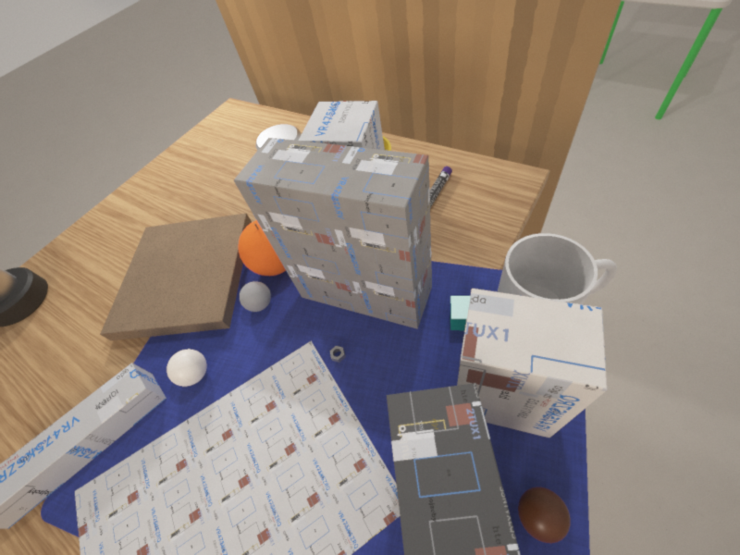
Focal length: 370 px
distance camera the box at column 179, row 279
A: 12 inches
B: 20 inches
B: 20 inches
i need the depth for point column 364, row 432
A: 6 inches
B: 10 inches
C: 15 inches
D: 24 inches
C: 15 inches
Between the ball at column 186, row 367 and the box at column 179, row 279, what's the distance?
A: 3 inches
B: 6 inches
B: 6 inches
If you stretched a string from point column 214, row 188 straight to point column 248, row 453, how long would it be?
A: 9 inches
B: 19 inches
B: 19 inches
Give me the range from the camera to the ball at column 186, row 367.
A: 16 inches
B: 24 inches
A: 16 inches
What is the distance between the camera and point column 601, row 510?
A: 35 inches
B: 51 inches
A: 35 inches
